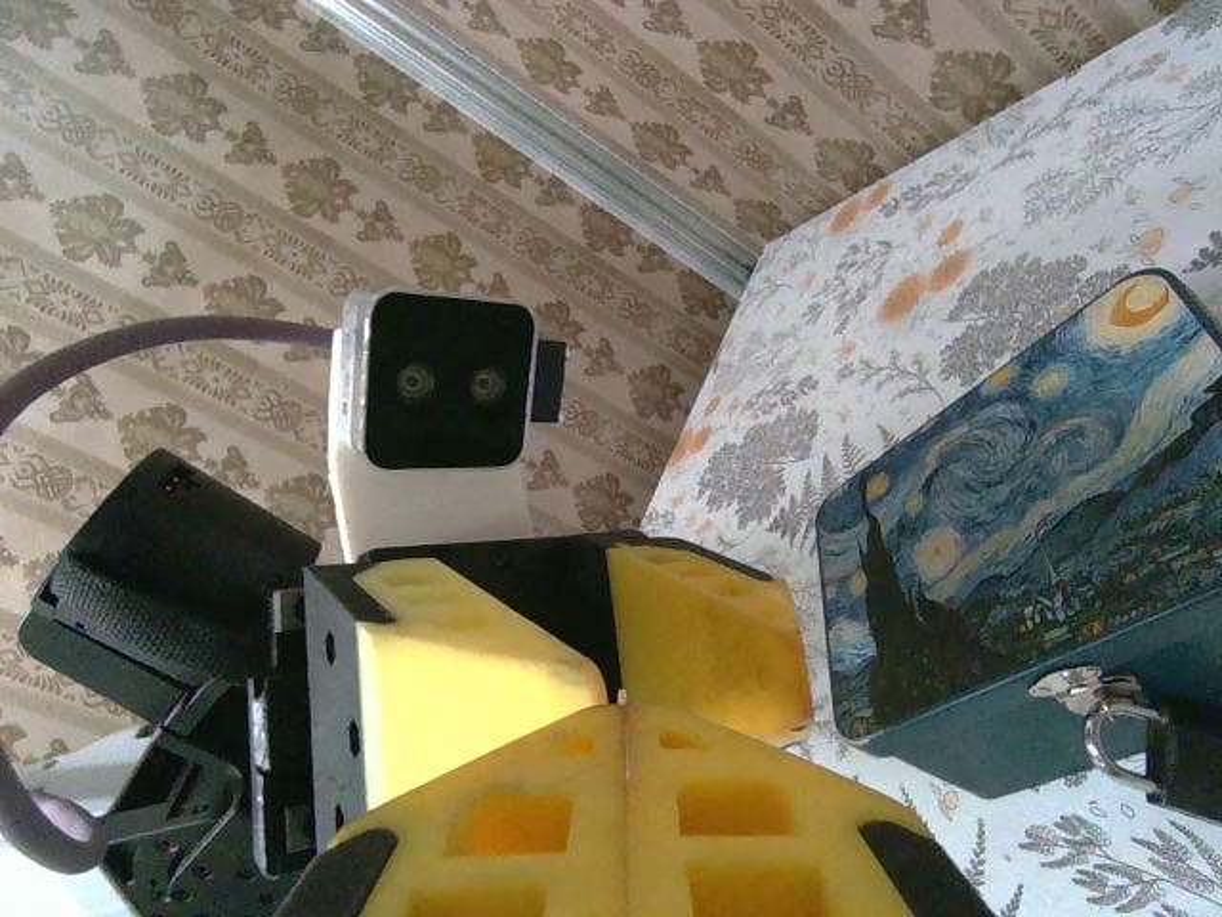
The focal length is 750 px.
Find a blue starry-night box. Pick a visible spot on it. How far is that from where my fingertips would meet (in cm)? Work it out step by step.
Where the fingertips would meet: at (625, 742), depth ≈ 9.3 cm
Blue starry-night box: at (1033, 535), depth ≈ 25.2 cm
Forward = object depth - fingertip depth = 25.2 - 9.3 = 15.9 cm
Right of the fingertips ≈ 14.1 cm
Down from the fingertips ≈ -0.9 cm
Distance = √(forward² + right² + down²) = √(15.9² + 14.1² + (-0.9)²) = 21.3 cm
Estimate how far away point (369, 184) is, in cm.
75.3
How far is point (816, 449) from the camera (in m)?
0.538
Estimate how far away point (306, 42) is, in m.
0.738
